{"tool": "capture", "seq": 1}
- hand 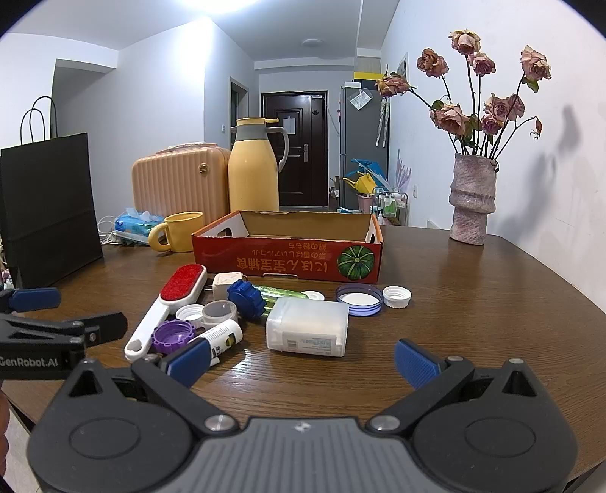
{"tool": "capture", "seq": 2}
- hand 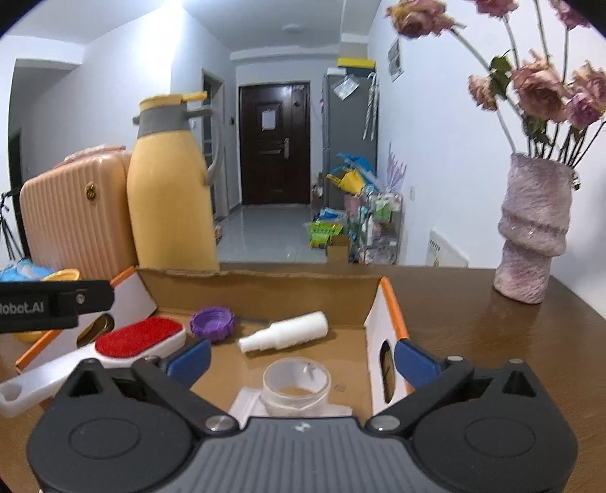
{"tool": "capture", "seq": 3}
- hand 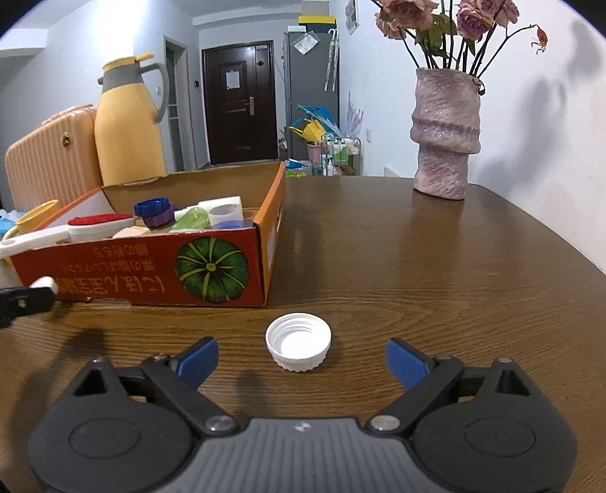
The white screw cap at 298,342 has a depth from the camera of eighteen centimetres.
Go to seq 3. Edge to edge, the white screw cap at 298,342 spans four centimetres.
